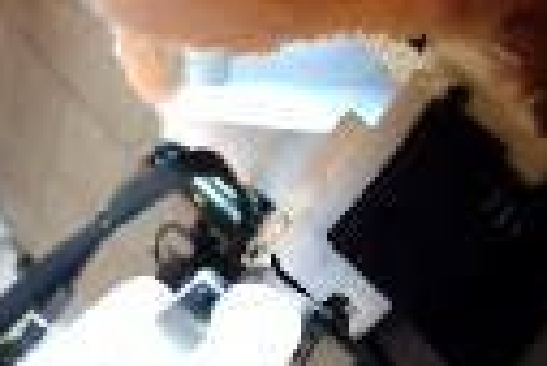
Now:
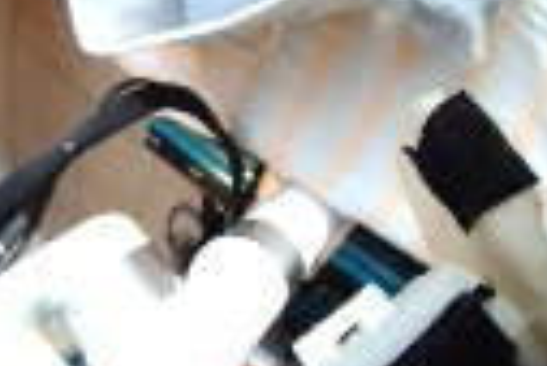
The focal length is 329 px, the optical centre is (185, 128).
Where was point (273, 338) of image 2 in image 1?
hidden
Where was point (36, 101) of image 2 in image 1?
[11, 80]
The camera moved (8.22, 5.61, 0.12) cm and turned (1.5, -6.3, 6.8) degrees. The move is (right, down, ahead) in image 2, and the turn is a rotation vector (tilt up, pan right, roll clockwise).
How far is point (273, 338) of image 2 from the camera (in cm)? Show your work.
Same point in image 1: hidden, so can't triangulate
Depth ≈ 57.5 cm
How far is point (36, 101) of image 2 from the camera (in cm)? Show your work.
Same point in image 1: (11, 80)
Lens distortion: too large to triangulate
Depth ≈ 247.1 cm
